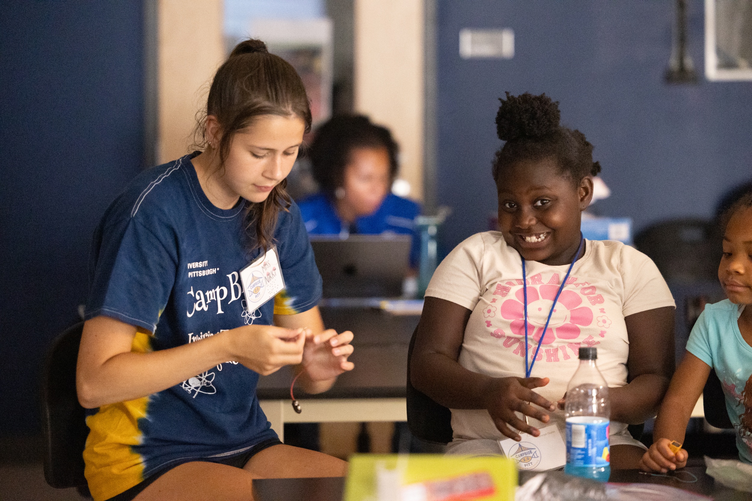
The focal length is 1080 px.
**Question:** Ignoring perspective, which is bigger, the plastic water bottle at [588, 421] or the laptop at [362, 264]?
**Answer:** the laptop

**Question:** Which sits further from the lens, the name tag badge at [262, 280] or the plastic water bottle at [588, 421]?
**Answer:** the name tag badge

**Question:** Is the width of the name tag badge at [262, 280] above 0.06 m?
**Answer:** yes

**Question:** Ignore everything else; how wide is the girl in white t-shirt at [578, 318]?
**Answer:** approximately 0.47 m

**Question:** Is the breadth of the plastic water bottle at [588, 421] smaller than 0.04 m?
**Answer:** no

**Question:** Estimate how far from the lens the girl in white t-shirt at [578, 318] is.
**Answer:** approximately 2.09 m

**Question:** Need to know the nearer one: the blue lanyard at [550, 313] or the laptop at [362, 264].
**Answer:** the blue lanyard

